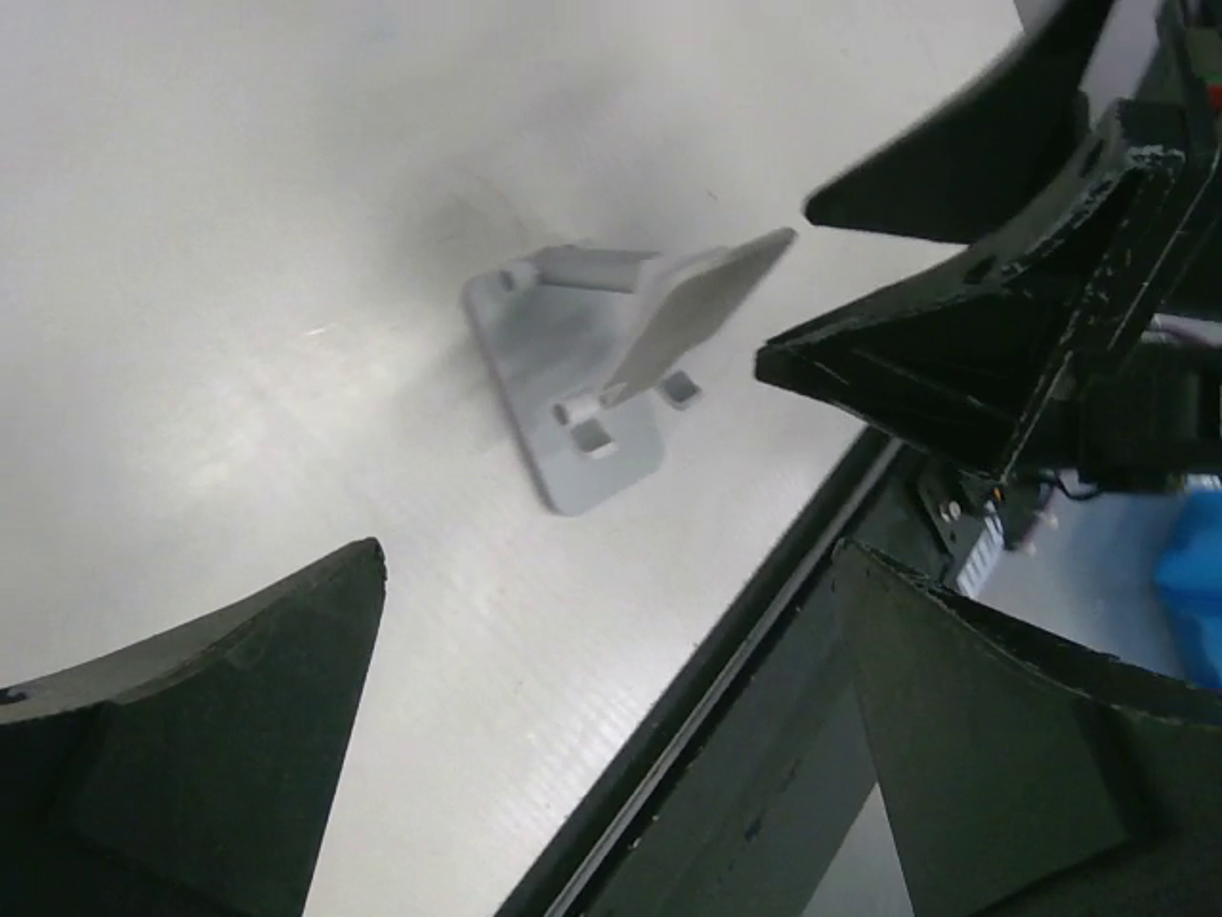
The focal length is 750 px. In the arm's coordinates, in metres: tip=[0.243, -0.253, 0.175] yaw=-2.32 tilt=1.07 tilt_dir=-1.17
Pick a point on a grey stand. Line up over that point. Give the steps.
Grey stand: at (571, 411)
Where the gripper would land: (351, 529)
Offset right in the image ≈ 0.087 m
Offset up in the image ≈ 0.049 m
Image right, in the arm's axes = (cos(yaw), sin(yaw)) = (cos(-2.32), sin(-2.32)) = (-0.681, -0.732)
Image up, in the arm's axes = (-sin(yaw), cos(yaw)) = (0.732, -0.681)
Move = offset right * image right + offset up * image up = 0.087 * (-0.681, -0.732) + 0.049 * (0.732, -0.681) = (-0.023, -0.097) m
New position = tip + move = (0.243, -0.253) + (-0.023, -0.097) = (0.220, -0.350) m
Distance to move = sqrt((-0.023)^2 + (-0.097)^2) = 0.100 m
Lined up before the move (within 0.02 m)? 0.100 >= 0.02, so no
